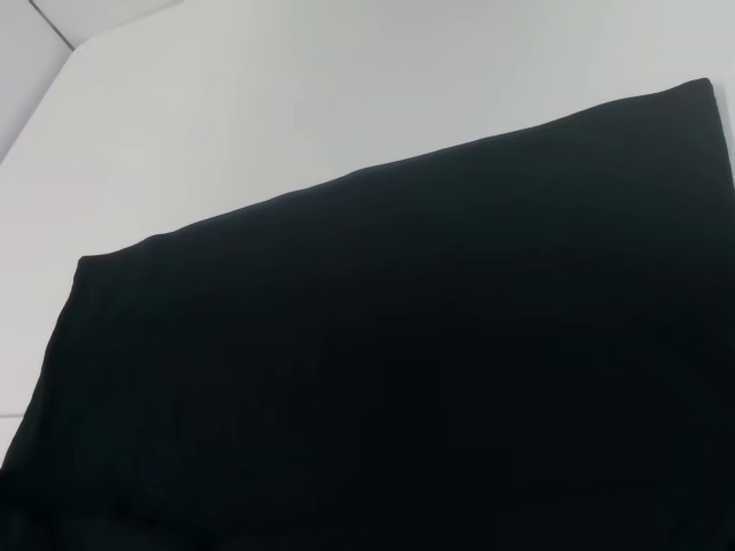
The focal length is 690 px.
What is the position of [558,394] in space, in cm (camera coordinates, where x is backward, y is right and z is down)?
(-35.4, 9.3, 5.9)

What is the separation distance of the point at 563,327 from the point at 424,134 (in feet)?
0.714

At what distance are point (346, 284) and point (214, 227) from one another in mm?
150

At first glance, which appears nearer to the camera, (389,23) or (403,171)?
(403,171)

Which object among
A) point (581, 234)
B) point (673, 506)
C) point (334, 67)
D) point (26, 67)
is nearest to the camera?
point (673, 506)

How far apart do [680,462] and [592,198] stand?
0.528ft

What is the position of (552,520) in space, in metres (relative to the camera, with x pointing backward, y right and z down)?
(-0.322, 0.082, 0.112)

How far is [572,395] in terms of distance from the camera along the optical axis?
350 millimetres

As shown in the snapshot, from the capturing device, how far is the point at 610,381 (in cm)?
34.7

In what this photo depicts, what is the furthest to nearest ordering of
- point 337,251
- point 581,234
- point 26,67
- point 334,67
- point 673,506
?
point 26,67
point 334,67
point 337,251
point 581,234
point 673,506

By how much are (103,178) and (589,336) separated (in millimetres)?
541

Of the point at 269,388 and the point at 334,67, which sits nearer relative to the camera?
the point at 269,388

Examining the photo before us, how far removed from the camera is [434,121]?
1.751 feet

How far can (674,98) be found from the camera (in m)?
0.429

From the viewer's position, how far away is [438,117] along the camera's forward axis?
1.756 feet

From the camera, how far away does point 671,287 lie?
14.26 inches

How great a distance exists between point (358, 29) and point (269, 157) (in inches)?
6.47

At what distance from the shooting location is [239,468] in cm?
41.2

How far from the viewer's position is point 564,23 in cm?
53.4

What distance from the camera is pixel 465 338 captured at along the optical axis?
1.288 ft

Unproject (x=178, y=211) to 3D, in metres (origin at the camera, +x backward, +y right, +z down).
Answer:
(-0.619, -0.174, -0.058)

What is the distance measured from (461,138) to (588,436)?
0.251 metres

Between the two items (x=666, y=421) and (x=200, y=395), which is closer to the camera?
(x=666, y=421)
